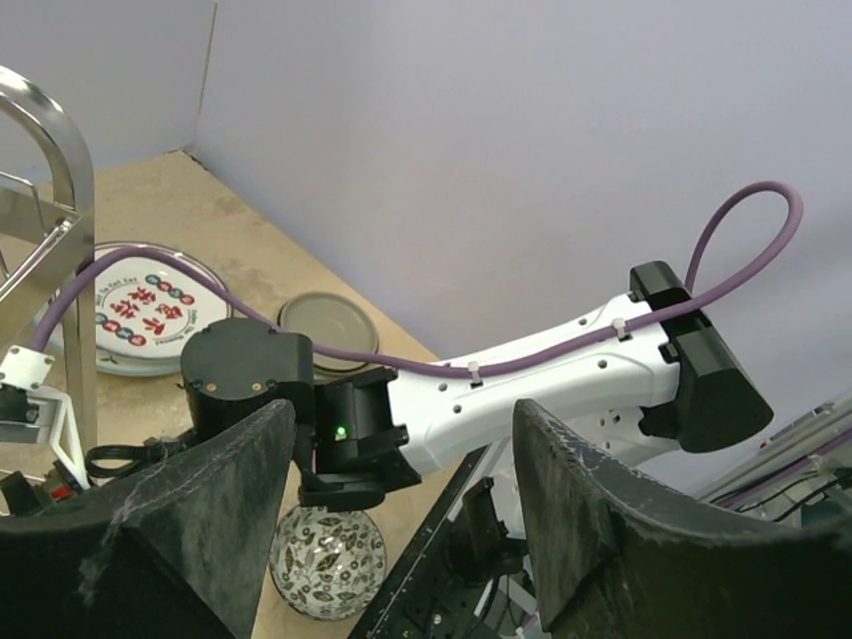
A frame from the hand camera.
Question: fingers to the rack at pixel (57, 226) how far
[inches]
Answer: 8.4

